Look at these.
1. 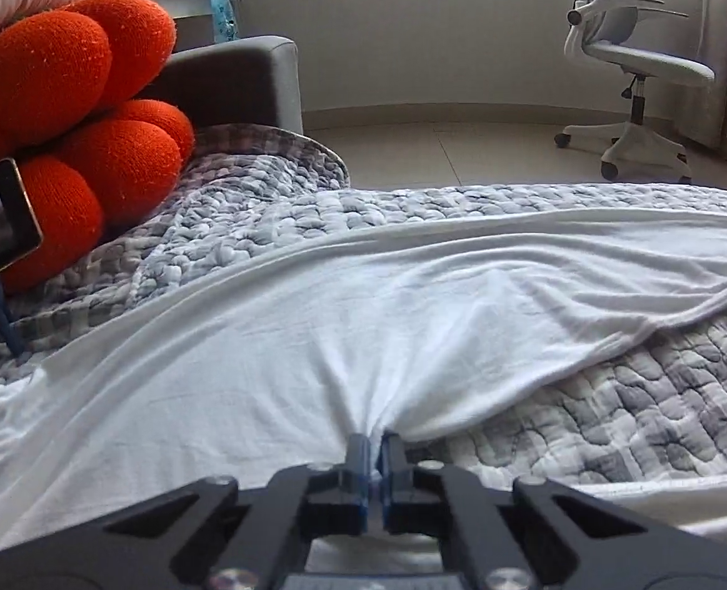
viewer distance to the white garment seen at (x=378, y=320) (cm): 23.3
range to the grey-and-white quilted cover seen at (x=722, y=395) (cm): 17.6
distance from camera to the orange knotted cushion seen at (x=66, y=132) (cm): 36.8
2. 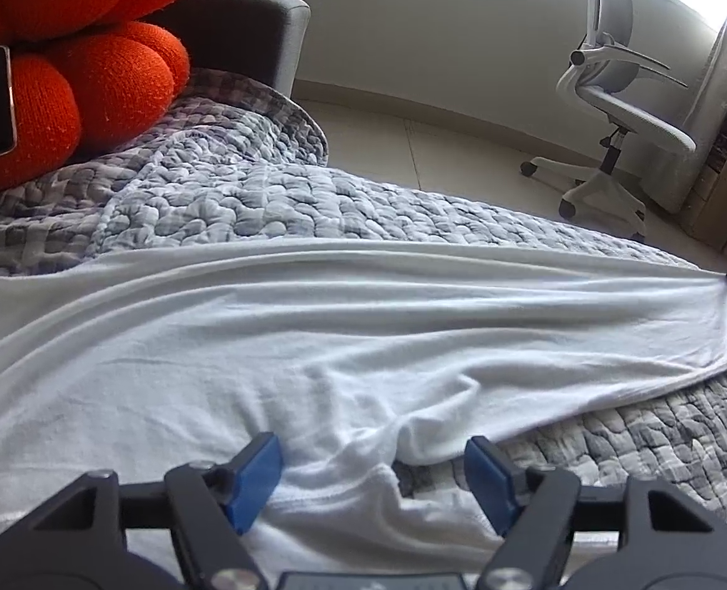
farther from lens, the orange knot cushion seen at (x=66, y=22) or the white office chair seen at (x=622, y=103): white office chair
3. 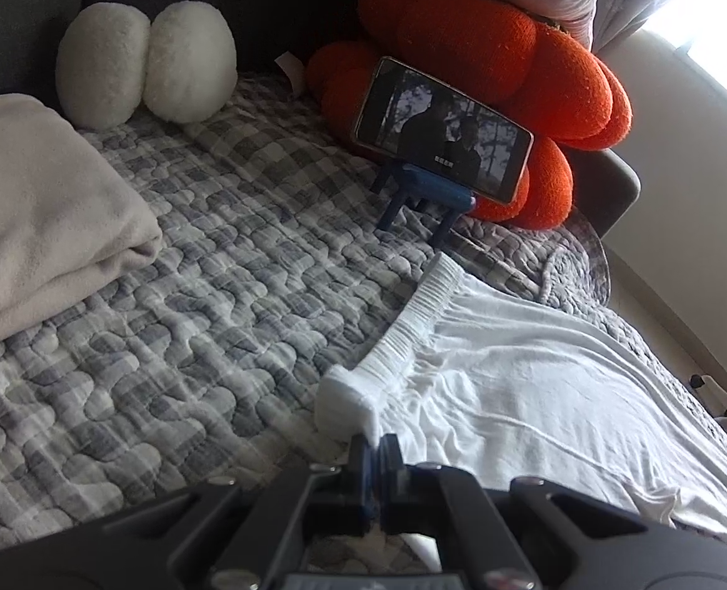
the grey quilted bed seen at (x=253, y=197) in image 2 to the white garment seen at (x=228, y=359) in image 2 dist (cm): 13.2
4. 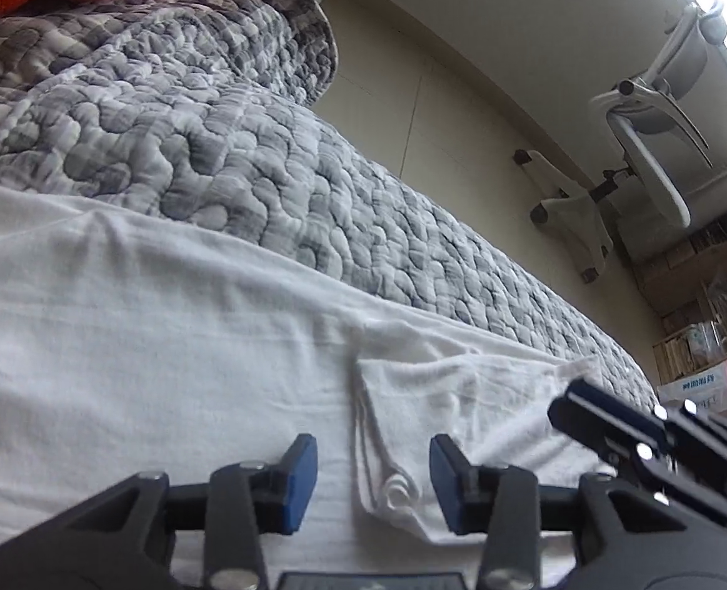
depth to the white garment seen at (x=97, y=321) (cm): 13.1
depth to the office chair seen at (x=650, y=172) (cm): 131.0
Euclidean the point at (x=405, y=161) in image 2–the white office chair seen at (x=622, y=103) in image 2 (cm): 82.3
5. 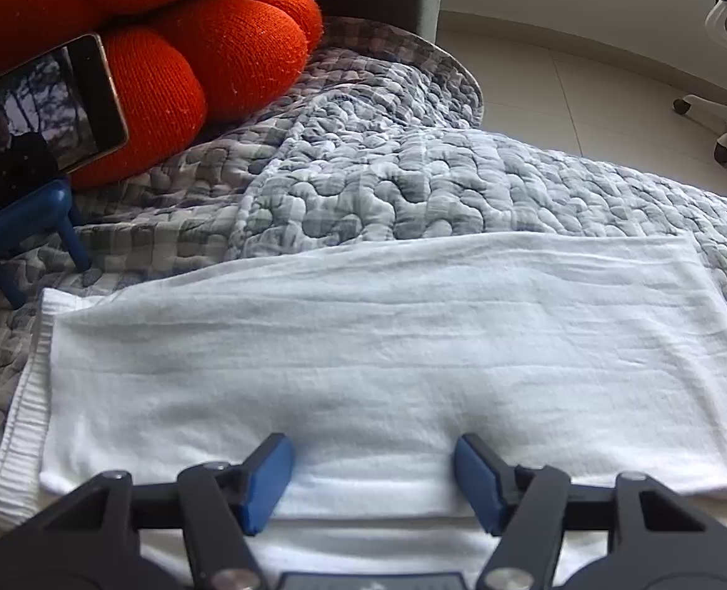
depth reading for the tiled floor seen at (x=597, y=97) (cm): 137.3
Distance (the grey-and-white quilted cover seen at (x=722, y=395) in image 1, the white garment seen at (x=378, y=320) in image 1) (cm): 18.2
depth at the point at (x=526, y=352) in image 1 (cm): 20.9
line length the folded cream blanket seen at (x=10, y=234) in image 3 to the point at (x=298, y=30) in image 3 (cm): 47.4
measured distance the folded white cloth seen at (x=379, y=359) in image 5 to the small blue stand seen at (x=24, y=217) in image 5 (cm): 20.6
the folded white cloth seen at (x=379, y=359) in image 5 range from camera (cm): 17.6
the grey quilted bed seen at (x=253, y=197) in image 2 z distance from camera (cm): 28.1
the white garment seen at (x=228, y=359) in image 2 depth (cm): 18.3
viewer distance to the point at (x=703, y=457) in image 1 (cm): 15.2
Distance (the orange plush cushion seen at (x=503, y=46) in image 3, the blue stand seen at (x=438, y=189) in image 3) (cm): 16.9
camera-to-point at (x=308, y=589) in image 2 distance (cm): 5.4
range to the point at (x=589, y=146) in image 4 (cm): 198.0
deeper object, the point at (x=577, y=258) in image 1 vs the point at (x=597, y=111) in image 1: point at (x=597, y=111) in image 1
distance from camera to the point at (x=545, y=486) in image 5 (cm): 9.1
